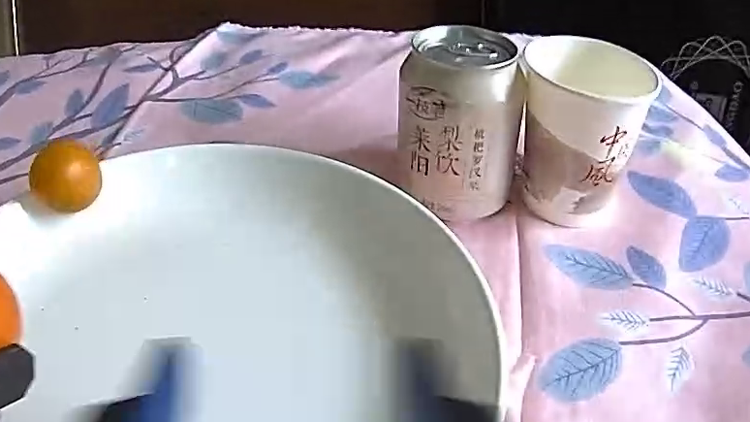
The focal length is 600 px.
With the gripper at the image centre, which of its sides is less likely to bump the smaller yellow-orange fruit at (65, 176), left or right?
Right

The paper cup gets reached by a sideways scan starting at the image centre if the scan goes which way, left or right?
Right

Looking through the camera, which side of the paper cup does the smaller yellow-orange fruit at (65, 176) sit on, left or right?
Left

